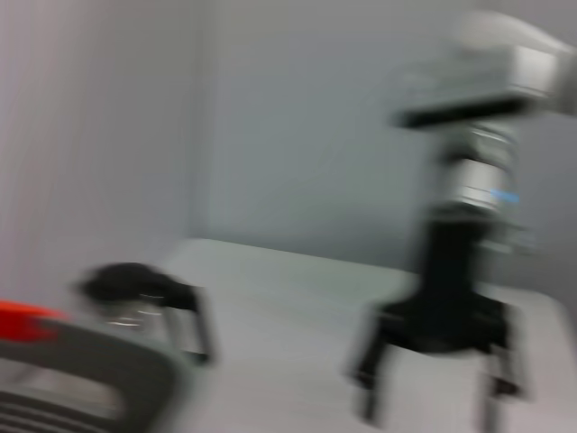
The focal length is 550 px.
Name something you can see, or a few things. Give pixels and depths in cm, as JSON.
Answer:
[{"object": "white tabletop", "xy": [297, 298], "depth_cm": 74.5}]

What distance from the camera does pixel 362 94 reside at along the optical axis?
82.2 cm

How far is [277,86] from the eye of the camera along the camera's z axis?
2.733ft

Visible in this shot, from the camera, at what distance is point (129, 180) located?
2.487 feet

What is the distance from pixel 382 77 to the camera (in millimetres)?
811

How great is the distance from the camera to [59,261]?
630 millimetres

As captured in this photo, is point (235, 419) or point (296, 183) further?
point (296, 183)

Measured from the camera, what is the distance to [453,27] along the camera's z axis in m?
0.778

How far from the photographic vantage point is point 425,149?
84.0cm

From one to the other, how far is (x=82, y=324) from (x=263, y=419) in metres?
0.254

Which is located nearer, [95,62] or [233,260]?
[95,62]

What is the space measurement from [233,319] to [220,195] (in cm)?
27.4

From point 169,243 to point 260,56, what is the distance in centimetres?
32.7

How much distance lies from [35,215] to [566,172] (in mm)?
723

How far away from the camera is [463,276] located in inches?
14.57

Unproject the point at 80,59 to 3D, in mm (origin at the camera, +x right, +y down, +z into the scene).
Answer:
(-220, -176, 608)

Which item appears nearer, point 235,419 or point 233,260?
point 235,419

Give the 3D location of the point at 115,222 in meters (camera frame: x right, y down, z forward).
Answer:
(-0.223, 0.003, 0.741)
